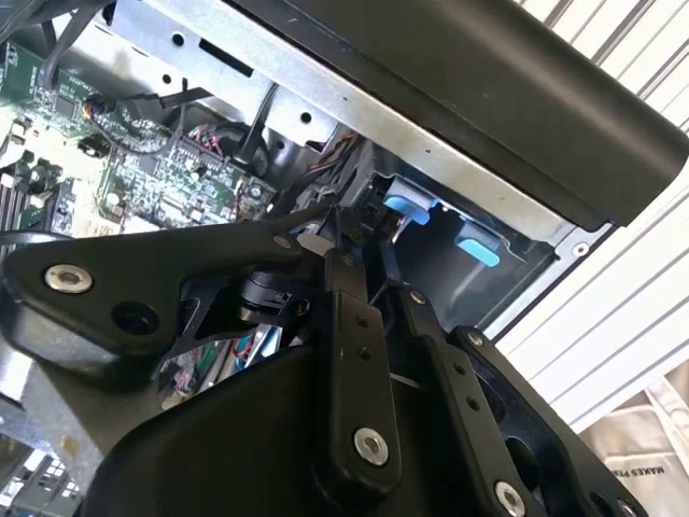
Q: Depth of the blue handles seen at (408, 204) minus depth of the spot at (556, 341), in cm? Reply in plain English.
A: Estimated -23.2 cm.
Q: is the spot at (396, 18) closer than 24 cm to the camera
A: Yes.
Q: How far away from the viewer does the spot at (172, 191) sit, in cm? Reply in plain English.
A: 29.7 cm from the camera.
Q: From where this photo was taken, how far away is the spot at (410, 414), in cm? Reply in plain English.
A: Looks like 8.3 cm.
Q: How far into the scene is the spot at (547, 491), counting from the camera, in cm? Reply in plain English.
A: I'd estimate 8.4 cm.
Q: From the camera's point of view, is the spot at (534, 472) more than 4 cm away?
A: Yes.
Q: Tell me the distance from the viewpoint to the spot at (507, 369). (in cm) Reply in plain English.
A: The spot at (507, 369) sits about 10.7 cm away.
